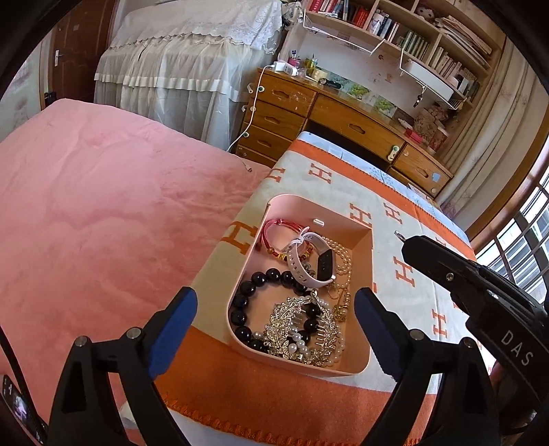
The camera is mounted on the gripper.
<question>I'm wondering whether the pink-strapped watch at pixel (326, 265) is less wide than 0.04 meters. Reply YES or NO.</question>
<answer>NO</answer>
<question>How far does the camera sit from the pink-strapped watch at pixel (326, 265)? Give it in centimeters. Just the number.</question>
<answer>22.6</answer>
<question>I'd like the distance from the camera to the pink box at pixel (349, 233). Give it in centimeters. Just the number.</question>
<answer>26.0</answer>
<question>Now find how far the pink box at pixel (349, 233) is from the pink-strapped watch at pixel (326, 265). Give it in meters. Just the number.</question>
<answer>0.063</answer>
